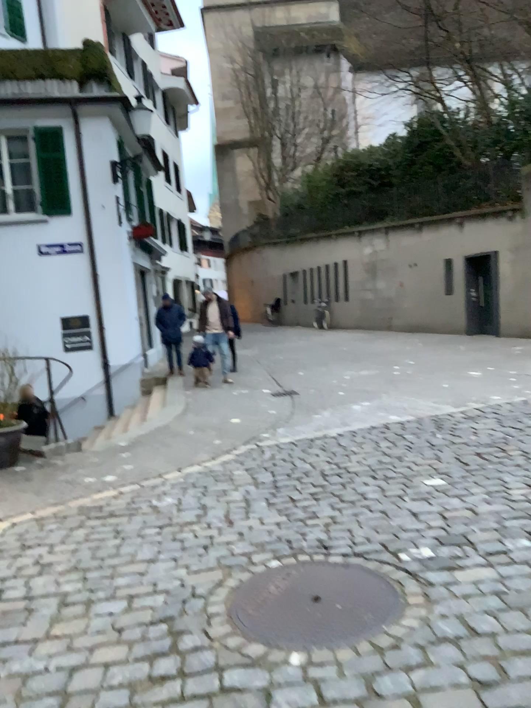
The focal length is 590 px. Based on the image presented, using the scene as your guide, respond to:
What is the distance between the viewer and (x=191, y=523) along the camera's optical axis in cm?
358

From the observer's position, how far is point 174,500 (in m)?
4.08

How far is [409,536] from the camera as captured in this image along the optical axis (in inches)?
122

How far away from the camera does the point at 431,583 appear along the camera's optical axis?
2.54m

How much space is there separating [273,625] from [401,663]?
20.9 inches

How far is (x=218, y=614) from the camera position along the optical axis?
2.42 m

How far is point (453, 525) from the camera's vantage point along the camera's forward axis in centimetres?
318

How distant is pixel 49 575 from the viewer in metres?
3.02

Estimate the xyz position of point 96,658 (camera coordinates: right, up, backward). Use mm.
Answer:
(-631, -1176, -2205)

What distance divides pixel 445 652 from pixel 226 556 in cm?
127

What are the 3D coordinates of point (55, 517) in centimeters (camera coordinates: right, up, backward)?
(-140, -115, -393)

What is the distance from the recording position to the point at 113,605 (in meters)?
2.61

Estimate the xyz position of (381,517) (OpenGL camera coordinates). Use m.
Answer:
(0.69, -1.00, -3.42)

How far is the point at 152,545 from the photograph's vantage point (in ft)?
10.7
